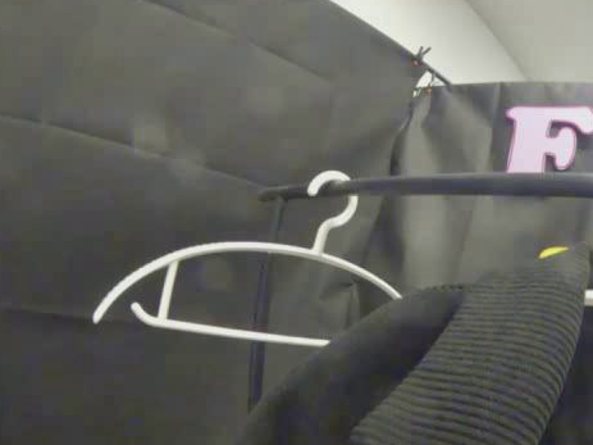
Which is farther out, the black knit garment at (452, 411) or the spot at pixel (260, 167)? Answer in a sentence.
Depth comparison of the black knit garment at (452, 411) and the spot at pixel (260, 167): the farther is the spot at pixel (260, 167).

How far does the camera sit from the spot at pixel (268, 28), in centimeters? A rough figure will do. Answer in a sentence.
Looking through the camera, the spot at pixel (268, 28) is about 108 cm away.

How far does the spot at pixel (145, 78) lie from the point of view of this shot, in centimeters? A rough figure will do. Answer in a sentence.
The camera sees the spot at pixel (145, 78) at a depth of 87 cm.

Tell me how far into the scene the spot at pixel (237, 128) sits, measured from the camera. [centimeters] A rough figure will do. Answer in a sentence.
Measured from the camera, the spot at pixel (237, 128) is 103 cm away.

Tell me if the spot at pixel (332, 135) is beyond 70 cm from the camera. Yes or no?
Yes.

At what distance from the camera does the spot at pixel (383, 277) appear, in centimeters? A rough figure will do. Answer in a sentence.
Seen from the camera, the spot at pixel (383, 277) lies at a depth of 122 cm.

